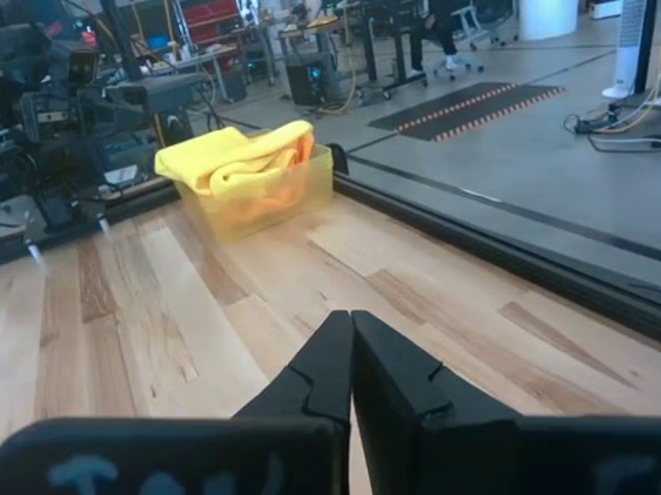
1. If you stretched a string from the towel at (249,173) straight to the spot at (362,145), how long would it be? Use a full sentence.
Taking depth into account, the towel at (249,173) and the spot at (362,145) are 3.10 meters apart.
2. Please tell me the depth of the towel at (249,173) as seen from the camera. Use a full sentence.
In camera coordinates, the towel at (249,173) has a depth of 0.55 meters.
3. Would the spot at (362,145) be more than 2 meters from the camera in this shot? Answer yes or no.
Yes.
